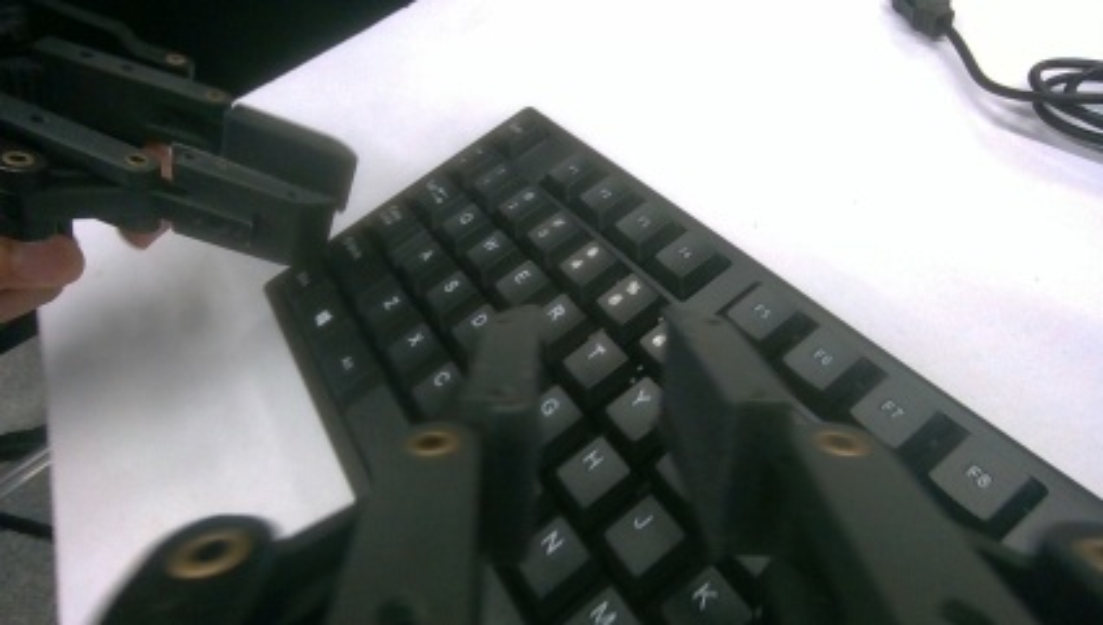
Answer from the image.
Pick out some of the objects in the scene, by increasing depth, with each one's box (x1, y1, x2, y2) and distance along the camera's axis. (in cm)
- black keyboard: [268, 109, 1103, 625]; 17.9 cm
- black cable: [944, 26, 1103, 148]; 18.2 cm

